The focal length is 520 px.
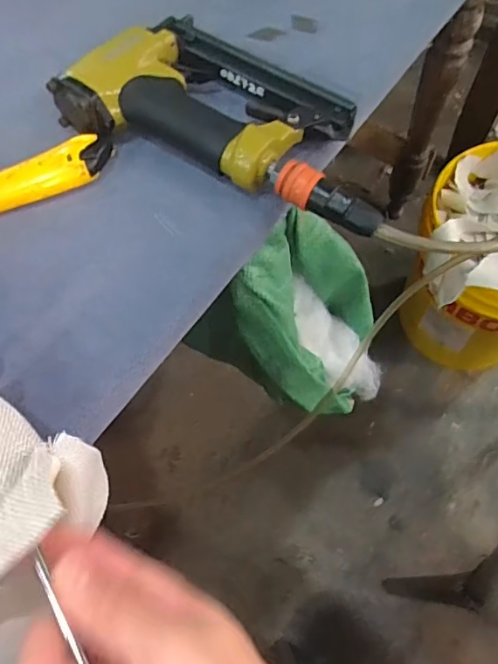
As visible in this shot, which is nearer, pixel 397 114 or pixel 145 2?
pixel 145 2

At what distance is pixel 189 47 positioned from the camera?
424 mm

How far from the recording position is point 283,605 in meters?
0.964

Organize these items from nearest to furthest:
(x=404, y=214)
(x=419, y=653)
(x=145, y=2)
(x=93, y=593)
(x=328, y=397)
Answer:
(x=93, y=593)
(x=145, y=2)
(x=328, y=397)
(x=419, y=653)
(x=404, y=214)

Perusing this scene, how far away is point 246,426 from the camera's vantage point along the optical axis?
1.124 m

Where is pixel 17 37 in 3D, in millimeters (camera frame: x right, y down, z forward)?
(-214, -273, 479)

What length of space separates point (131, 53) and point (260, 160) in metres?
0.140

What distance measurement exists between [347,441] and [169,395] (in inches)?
15.54

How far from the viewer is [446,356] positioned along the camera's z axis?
112.3 centimetres

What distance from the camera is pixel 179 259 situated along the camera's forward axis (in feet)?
1.185

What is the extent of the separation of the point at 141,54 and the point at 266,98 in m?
0.102

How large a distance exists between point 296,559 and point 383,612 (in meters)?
0.178

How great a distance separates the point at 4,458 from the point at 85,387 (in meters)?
0.073

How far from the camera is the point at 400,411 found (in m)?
1.132

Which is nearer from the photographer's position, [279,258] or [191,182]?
[191,182]

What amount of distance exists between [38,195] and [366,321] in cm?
42.9

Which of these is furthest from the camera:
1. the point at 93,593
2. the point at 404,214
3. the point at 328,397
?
the point at 404,214

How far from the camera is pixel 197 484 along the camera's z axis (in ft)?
3.465

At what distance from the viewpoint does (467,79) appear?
1199 mm

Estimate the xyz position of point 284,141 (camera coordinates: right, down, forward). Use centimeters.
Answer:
(2.6, -13.8, 37.5)

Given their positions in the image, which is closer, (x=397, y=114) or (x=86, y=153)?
(x=86, y=153)

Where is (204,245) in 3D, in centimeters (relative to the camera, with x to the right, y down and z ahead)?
(-3.2, -6.1, 36.6)

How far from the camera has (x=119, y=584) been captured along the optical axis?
9.11 inches
